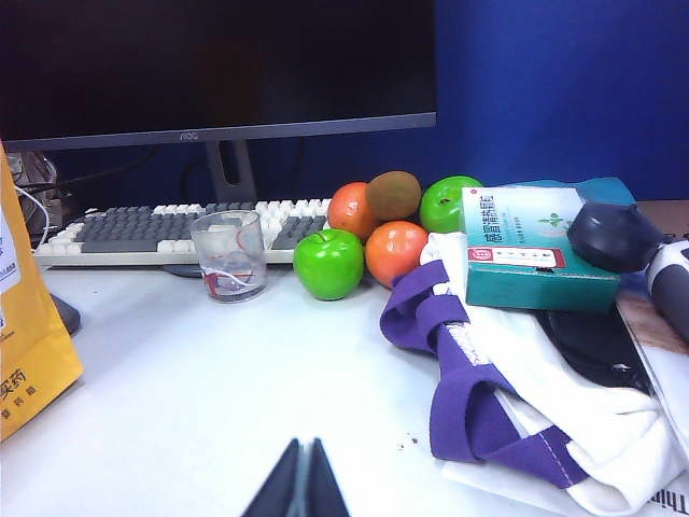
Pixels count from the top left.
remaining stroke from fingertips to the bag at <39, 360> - 9.5in
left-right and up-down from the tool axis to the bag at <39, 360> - Left: 10.2in, then down: 8.3in
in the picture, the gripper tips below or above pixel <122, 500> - Above
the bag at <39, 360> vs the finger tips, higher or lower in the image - Higher
